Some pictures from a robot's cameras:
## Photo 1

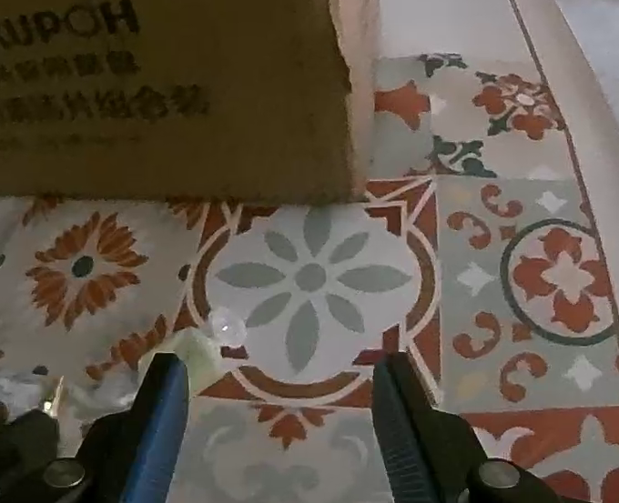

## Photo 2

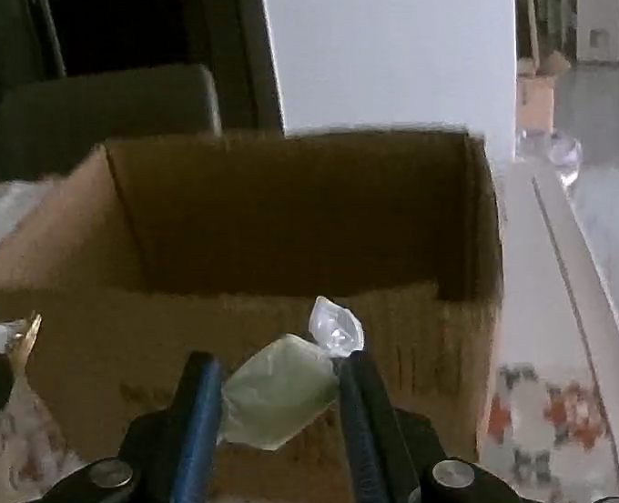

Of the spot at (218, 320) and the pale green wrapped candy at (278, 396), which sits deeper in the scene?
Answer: spot at (218, 320)
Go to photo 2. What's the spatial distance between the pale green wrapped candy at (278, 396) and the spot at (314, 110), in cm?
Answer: 132.0
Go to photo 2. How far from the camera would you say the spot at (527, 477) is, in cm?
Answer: 27.7
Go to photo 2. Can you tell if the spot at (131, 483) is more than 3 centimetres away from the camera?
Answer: yes
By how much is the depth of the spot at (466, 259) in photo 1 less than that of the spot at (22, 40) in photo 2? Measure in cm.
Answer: 129.1
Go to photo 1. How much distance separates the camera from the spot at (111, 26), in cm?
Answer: 15.5
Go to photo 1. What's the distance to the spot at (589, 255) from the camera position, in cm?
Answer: 18.6
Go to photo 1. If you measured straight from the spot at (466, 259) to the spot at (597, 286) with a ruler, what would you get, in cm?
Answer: 4.9
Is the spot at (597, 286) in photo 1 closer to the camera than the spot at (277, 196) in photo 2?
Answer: yes
